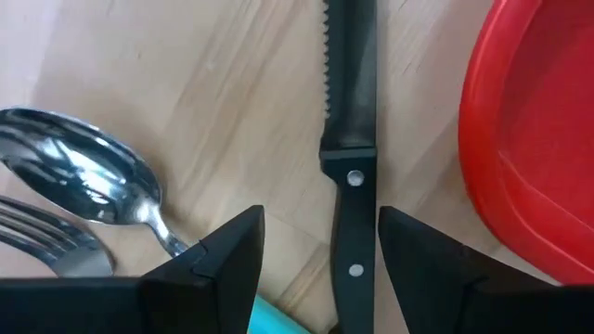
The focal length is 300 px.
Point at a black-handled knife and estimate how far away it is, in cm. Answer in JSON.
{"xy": [355, 233], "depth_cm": 11.5}
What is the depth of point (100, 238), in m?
0.12
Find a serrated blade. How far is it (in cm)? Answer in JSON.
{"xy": [348, 74], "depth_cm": 10.1}
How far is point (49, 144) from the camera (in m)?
0.10
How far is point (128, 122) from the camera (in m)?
0.11
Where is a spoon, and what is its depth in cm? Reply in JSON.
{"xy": [84, 181], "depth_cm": 10.4}
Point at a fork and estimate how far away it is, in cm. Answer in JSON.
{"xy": [37, 243], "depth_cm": 12.0}
